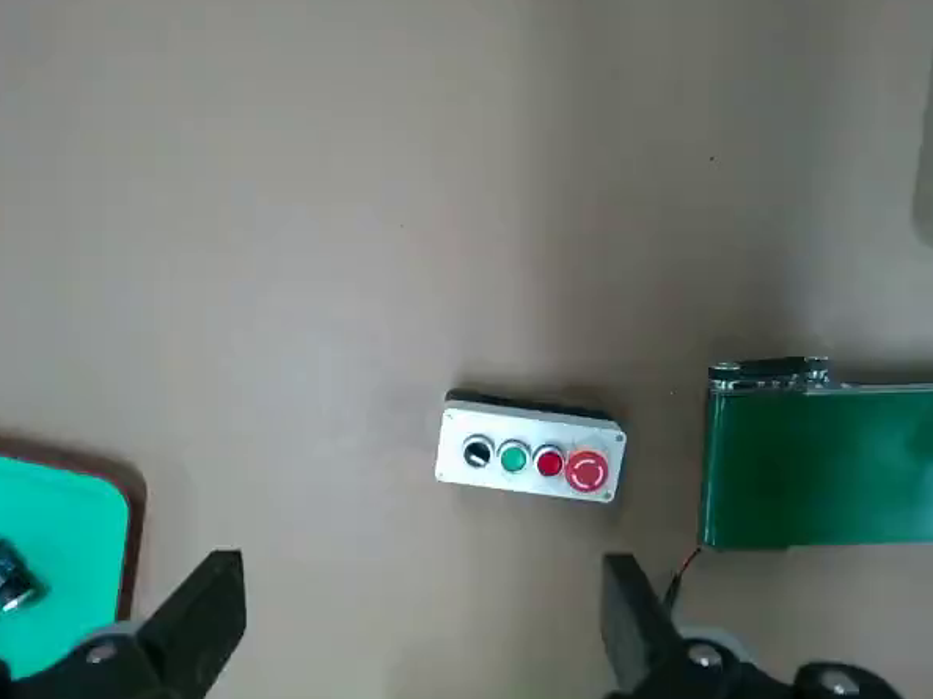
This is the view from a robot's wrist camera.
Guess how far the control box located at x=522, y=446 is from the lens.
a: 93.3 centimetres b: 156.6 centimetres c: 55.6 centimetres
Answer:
c
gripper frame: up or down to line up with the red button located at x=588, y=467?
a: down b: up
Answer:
a
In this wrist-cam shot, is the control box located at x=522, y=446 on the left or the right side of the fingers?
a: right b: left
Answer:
a
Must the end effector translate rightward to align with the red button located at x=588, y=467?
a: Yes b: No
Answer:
a
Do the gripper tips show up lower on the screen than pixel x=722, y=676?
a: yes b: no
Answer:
b
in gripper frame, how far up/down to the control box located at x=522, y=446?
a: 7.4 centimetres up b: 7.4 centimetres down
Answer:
b
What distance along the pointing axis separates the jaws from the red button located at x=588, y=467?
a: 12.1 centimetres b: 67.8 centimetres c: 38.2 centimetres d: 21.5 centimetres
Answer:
c
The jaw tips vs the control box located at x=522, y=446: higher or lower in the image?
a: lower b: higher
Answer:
a
